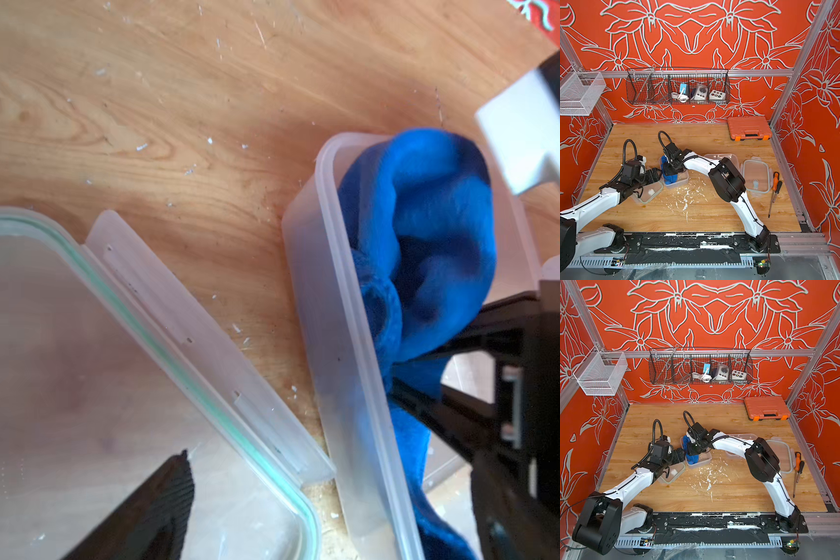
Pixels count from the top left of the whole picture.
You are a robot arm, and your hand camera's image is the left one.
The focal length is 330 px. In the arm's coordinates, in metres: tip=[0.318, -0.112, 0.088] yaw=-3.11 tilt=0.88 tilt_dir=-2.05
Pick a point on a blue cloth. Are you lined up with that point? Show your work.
Blue cloth: pixel (415, 223)
Where the gripper would land if it went straight down: (259, 440)
Error right in the image ≈ 0.048 m
Error up in the image ≈ 0.086 m
Image right, in the arm's axes = (cos(yaw), sin(yaw)) = (cos(-3.11), sin(-3.11)) = (-1.000, -0.032)
Image up, in the arm's axes = (-sin(yaw), cos(yaw)) = (0.032, -1.000)
Move = error right × image right + error up × image up = 0.048 × (-1.000, -0.032) + 0.086 × (0.032, -1.000) = (-0.045, -0.088) m
New position = tip + move = (0.318, -0.112) + (-0.045, -0.088) = (0.273, -0.200) m
Length of the move = √((-0.045)² + (-0.088)²) = 0.099 m
Lined up (within 0.02 m)? 0.099 ≥ 0.02, so no
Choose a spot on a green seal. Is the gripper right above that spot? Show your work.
Green seal: pixel (5, 380)
Where the gripper would land if it went straight down: (259, 440)
Error right in the image ≈ -0.092 m
Error up in the image ≈ 0.024 m
Image right, in the arm's axes = (cos(yaw), sin(yaw)) = (cos(-3.11), sin(-3.11)) = (-1.000, -0.032)
Image up, in the arm's axes = (-sin(yaw), cos(yaw)) = (0.032, -1.000)
Move = error right × image right + error up × image up = -0.092 × (-1.000, -0.032) + 0.024 × (0.032, -1.000) = (0.093, -0.021) m
New position = tip + move = (0.318, -0.112) + (0.093, -0.021) = (0.411, -0.133) m
Length of the move = √(0.093² + (-0.021)²) = 0.095 m
Lined up (within 0.02 m)? 0.095 ≥ 0.02, so no
